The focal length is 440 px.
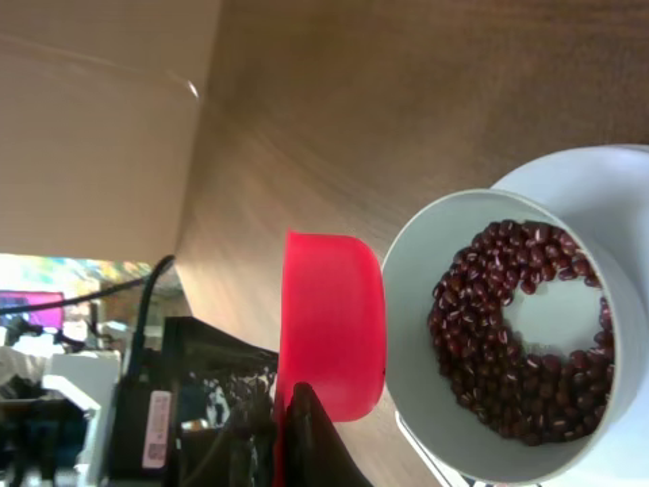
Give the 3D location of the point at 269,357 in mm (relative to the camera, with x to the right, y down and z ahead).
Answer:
(-35, 72, 276)

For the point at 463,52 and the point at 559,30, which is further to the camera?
the point at 463,52

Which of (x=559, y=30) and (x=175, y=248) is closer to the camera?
(x=559, y=30)

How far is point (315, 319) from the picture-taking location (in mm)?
108

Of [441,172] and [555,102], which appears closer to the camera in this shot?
[555,102]

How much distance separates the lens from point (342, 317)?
0.110 meters

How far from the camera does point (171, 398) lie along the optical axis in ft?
0.617

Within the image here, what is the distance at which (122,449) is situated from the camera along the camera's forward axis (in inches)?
6.60

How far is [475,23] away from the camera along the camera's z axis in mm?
304

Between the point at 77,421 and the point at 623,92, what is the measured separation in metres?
0.330

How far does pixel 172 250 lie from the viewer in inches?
39.22

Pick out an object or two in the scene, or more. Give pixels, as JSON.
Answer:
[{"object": "lit monitor", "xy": [46, 317]}]

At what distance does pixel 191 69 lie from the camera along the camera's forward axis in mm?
828

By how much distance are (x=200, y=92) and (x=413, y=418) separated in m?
0.810

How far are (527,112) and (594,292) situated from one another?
125 mm

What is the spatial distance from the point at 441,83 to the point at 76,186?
767 mm

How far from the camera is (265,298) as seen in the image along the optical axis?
1.825 feet

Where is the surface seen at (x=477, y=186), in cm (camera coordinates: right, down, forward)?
(9.9, -3.7, 29.4)
